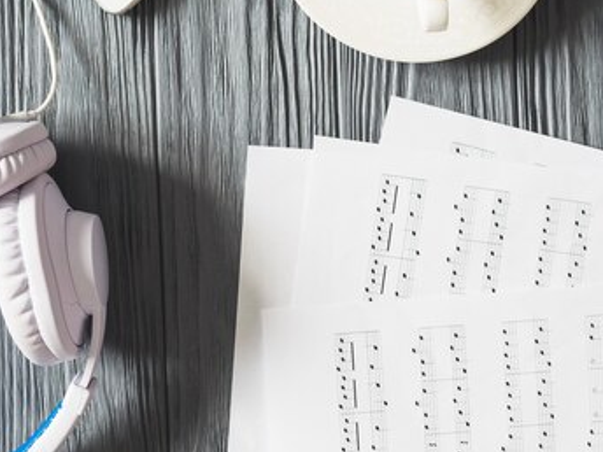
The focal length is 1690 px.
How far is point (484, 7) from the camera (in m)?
0.857
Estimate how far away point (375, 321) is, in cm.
88.2
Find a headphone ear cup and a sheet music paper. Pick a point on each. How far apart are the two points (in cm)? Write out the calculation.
Headphone ear cup: pixel (35, 272), depth ~ 81.6 cm
Sheet music paper: pixel (256, 295), depth ~ 88.6 cm
Offset across the image ~ 10.8 cm
Depth offset = 88.6 - 81.6 = 7.0 cm
Distance = sqrt(offset across the image**2 + depth offset**2) = sqrt(10.8**2 + 7.0**2) = 12.9 cm
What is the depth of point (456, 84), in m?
0.888
